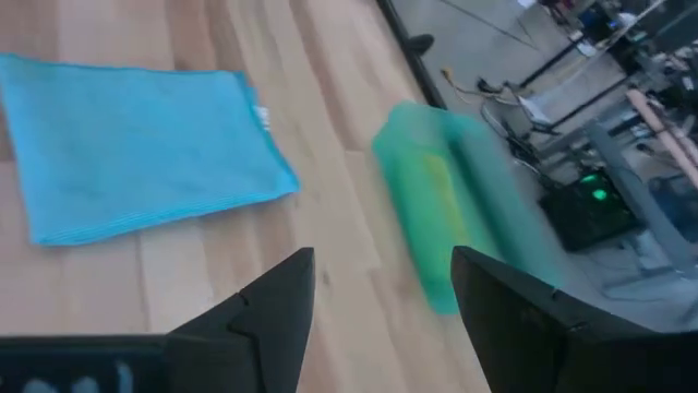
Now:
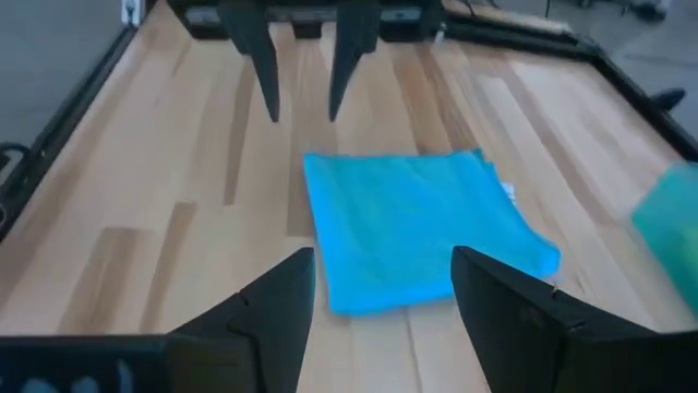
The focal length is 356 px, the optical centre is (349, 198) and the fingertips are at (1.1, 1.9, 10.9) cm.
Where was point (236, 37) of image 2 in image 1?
out of view
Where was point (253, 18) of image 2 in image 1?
out of view
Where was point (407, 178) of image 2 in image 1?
[147, 96]
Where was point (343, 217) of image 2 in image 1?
[52, 138]
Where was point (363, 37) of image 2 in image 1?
out of view
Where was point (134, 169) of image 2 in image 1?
out of view
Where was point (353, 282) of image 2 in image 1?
[62, 210]
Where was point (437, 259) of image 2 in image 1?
[176, 186]
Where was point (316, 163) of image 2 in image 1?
[16, 68]
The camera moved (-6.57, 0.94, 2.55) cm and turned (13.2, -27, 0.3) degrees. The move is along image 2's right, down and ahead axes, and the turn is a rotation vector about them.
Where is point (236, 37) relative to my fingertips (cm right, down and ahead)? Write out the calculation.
Match in image 1: out of view, so can't triangulate
Depth by eye: about 24.6 cm
Right of the camera = (x - centre x) * depth / focal length = (236 - 349) * 24.6 / 356 = -7.8 cm
Down from the camera = (y - centre y) * depth / focal length = (37 - 198) * 24.6 / 356 = -11.1 cm
From the fingertips = (right, down, depth) - fingertips = (-7.8, -11.1, 24.6) - (1.1, 1.9, 10.9) = (-8.9, -13.0, 13.7) cm
If I closed now, would that point be between the fingertips? no
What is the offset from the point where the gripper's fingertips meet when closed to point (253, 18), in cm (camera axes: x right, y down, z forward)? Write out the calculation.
Match in image 1: out of view, so can't triangulate
Depth by eye: about 23.3 cm
Right of the camera: about -6.4 cm
Down from the camera: about -11.9 cm
From the fingertips = (right, down, depth) - fingertips = (-6.4, -11.9, 23.3) - (1.1, 1.9, 10.9) = (-7.5, -13.8, 12.4) cm
If I closed now, would that point be between the fingertips? no
